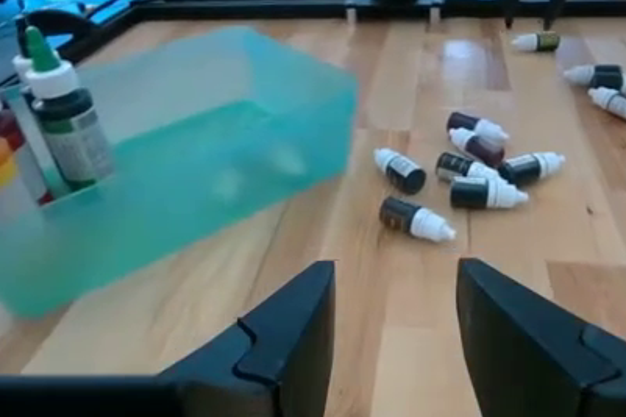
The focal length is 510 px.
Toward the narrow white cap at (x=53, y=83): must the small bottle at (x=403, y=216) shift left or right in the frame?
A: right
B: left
B: left

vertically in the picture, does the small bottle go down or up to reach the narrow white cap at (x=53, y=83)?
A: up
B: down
A: up

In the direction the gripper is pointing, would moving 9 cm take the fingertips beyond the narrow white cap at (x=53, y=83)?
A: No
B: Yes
A: No

